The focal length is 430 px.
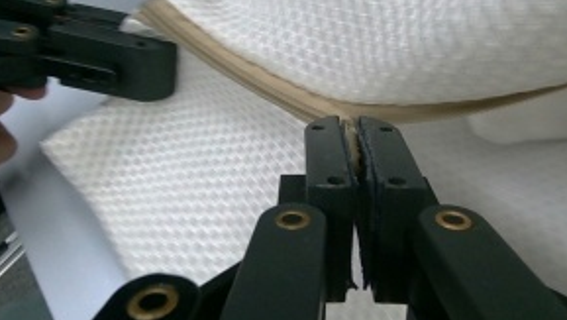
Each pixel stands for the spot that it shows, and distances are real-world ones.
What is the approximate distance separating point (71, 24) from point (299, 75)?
3.41 inches

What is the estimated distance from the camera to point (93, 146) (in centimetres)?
17.0

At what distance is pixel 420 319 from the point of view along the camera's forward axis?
2.72 inches

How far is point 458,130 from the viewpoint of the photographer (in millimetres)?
122

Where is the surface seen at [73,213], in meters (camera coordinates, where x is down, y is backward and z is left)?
(0.025, -0.213, 0.101)

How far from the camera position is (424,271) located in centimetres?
6.8

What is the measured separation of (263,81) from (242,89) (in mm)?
25

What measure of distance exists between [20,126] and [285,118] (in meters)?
0.208

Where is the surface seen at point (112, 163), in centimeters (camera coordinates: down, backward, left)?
(0.1, -16.6, 6.4)

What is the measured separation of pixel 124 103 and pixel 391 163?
127 mm

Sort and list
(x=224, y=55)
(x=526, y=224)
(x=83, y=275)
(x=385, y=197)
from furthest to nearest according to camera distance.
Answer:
(x=83, y=275)
(x=224, y=55)
(x=526, y=224)
(x=385, y=197)

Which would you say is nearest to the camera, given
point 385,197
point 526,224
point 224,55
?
point 385,197

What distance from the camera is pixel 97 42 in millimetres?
146

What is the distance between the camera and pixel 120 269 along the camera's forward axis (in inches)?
7.23

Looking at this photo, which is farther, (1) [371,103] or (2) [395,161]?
(1) [371,103]

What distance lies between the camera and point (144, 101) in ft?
0.544

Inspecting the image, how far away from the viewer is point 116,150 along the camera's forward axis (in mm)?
168

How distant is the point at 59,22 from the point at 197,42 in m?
0.051

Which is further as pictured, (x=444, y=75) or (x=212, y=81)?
(x=212, y=81)

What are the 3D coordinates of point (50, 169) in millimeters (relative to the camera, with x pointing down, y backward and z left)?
(5, -238, 125)

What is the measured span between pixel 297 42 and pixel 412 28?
34 millimetres

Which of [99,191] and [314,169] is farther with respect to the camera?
[99,191]

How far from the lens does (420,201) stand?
0.240 feet
